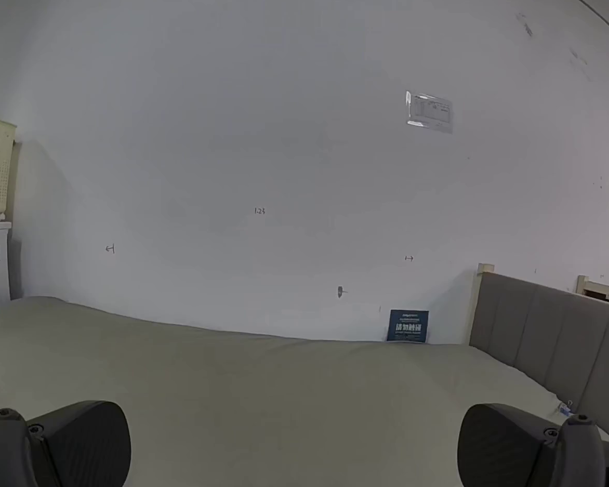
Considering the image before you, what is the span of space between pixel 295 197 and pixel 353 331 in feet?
1.89

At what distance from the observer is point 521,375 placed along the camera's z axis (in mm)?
679

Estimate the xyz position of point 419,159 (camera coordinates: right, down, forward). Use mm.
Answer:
(470, -349, 1129)

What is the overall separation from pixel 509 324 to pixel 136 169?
5.035ft

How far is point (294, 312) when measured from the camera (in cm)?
112.3

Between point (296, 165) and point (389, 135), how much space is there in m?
0.40

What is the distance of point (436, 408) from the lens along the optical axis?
0.59m

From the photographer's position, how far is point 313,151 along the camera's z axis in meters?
1.10

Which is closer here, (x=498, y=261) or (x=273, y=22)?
(x=273, y=22)

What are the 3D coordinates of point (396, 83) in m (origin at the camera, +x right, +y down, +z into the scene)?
(0.391, -0.685, 1.109)

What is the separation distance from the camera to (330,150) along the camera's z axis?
43.63 inches

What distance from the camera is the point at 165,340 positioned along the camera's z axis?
0.87 meters

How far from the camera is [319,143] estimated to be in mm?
1105

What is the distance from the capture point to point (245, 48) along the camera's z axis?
1.07 meters

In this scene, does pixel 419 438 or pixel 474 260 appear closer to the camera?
pixel 419 438

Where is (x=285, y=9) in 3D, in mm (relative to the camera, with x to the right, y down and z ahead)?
(-78, -1058, 1062)

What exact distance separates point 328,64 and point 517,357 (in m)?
1.30

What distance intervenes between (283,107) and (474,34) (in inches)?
43.22

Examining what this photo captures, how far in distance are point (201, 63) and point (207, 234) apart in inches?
28.91

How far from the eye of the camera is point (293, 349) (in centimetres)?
94.6
